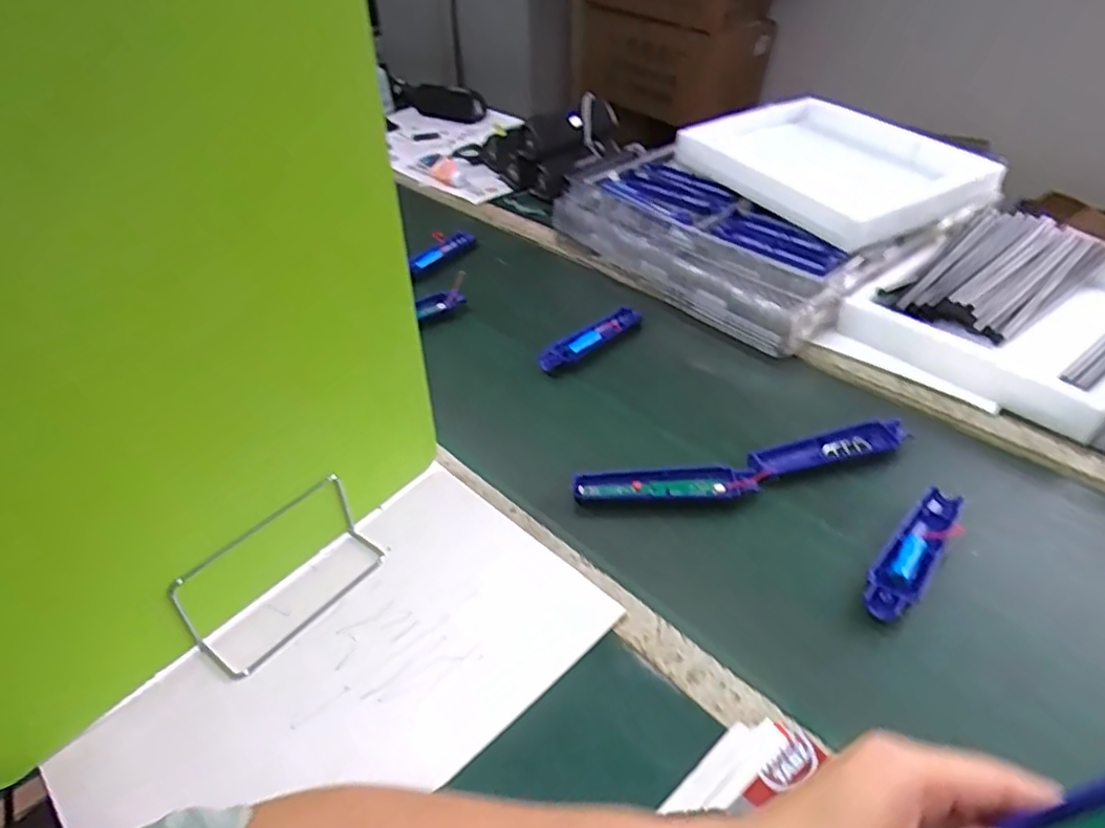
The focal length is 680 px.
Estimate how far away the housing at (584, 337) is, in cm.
84.6
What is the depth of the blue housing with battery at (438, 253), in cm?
103.9
